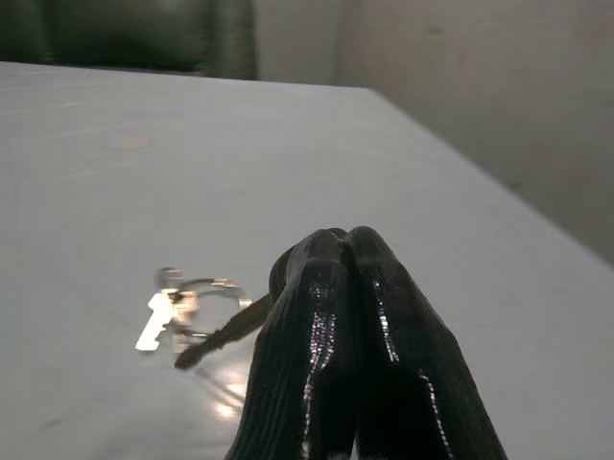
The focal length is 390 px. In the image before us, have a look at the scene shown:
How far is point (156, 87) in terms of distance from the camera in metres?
0.854

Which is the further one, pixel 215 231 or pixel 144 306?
pixel 215 231

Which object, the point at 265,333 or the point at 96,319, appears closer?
the point at 265,333

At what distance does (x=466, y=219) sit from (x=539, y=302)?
4.17 inches

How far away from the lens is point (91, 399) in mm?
158

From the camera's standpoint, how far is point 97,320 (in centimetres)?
19.6

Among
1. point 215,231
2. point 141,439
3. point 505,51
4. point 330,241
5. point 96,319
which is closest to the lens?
point 330,241

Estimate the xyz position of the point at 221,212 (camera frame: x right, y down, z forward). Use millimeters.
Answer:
(-70, -9, 310)

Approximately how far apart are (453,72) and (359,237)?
33.34 inches

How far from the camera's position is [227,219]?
0.299 metres

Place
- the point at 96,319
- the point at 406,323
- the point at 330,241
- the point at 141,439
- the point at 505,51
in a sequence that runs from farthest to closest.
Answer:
the point at 505,51
the point at 96,319
the point at 141,439
the point at 330,241
the point at 406,323

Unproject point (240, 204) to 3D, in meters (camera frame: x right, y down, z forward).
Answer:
(-0.057, -0.016, 0.324)

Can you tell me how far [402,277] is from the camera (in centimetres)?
7.2

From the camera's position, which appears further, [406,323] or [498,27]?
[498,27]

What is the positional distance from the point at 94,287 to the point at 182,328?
0.064m

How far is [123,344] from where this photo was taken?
0.604 feet

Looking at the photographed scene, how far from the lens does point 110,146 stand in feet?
1.384

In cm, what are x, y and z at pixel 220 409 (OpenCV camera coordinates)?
(-3.7, 7.9, 16.1)

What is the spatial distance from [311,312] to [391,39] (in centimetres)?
99.8

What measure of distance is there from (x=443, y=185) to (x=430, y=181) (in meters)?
0.014

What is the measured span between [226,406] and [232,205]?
0.186 metres

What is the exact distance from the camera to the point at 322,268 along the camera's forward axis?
7.2 cm

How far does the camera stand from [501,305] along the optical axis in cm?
23.9
